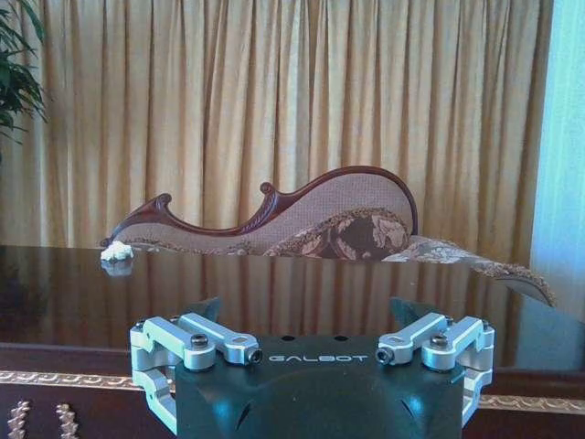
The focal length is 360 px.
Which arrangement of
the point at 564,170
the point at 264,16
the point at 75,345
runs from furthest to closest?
the point at 264,16, the point at 564,170, the point at 75,345

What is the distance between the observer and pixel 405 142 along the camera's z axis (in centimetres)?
243.6

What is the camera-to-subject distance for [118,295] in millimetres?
475

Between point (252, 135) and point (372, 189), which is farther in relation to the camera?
point (252, 135)

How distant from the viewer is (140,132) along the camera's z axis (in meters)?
2.433

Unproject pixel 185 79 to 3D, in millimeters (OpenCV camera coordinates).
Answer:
(-699, -960, 2407)

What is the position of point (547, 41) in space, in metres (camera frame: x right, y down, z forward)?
(1.705, -1.185, 2.345)

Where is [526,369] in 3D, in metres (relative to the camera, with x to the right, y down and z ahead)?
(0.217, 0.136, 0.323)

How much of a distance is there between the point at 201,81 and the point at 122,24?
648 millimetres

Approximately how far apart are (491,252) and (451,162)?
69.6 centimetres

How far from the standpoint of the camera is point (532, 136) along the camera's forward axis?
2.403 m

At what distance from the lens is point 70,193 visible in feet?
7.964

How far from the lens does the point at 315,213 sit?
6.111 feet

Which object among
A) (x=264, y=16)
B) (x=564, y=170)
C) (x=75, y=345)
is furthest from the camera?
(x=264, y=16)

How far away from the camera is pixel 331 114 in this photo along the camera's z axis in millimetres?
2411

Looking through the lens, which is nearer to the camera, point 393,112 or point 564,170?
point 564,170

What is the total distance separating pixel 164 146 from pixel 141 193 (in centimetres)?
35.9

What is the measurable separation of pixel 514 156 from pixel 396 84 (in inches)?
37.31

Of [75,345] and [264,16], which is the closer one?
[75,345]

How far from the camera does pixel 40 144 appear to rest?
2420 millimetres

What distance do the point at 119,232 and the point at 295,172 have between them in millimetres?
1137

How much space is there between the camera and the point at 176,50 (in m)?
2.383

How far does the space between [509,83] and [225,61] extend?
192.8cm
